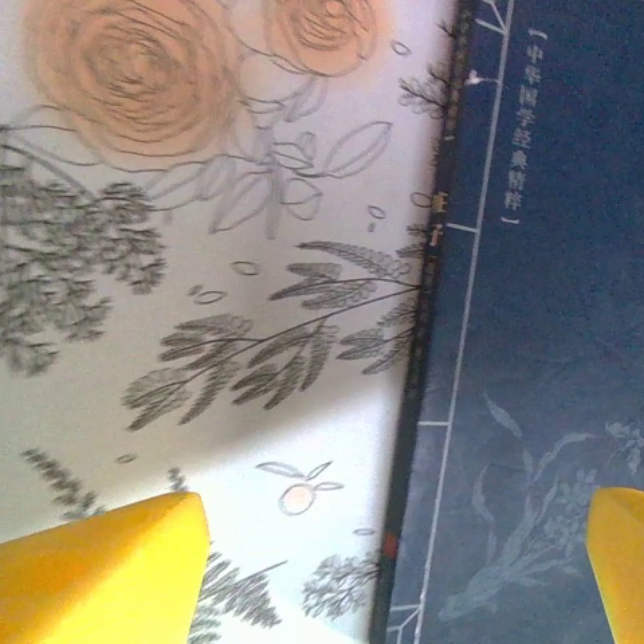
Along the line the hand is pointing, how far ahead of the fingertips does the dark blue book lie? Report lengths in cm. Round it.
6
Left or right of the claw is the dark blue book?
right
